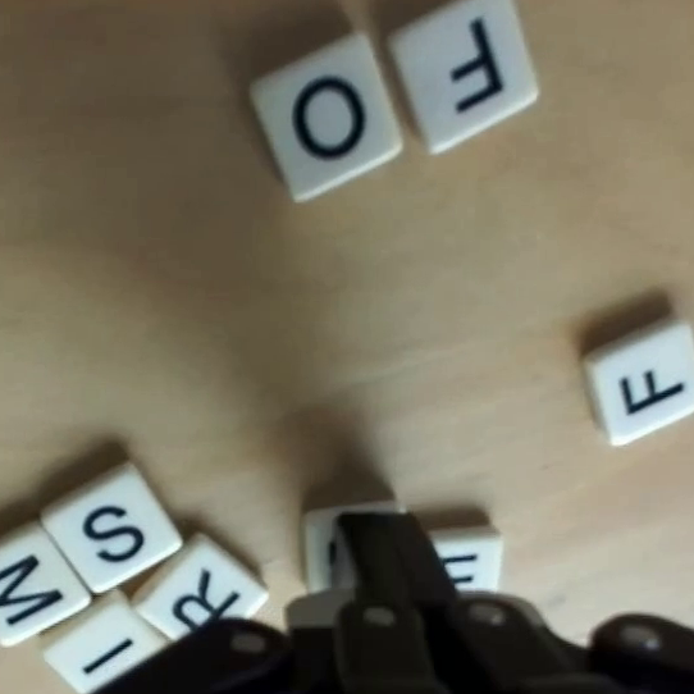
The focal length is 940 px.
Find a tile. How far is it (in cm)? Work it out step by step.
Pixel: (325, 110)
Edge pixels: (302, 58), (357, 176)
Size in the image = sqrt((357 - 302)**2 + (176 - 58)**2) = 130 px
Actual size ~ 1.9 cm
Depth = focal length * actual size / size in the image = 940 * 1.9 / 130 = 13.7 cm
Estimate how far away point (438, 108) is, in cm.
14.2
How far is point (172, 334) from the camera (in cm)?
15.5
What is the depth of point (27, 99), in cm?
13.7
